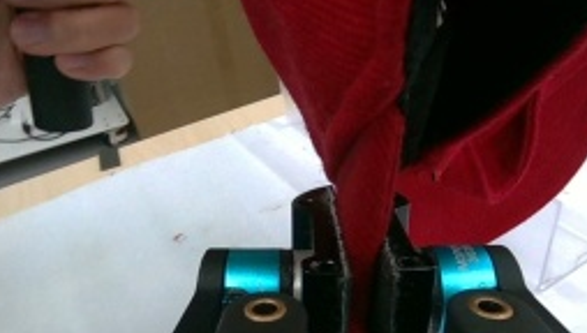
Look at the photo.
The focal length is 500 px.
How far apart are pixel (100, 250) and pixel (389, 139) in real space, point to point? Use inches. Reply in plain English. About 13.3in.
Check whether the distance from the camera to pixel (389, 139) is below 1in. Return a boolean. False
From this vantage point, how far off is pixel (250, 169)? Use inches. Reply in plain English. I'd say 17.4in.
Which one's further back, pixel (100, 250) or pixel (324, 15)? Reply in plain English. Pixel (100, 250) is the more distant one.
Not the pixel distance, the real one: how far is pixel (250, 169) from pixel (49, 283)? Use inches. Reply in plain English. Close to 7.2in.
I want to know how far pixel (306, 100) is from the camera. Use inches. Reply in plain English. The depth is 3.6in.
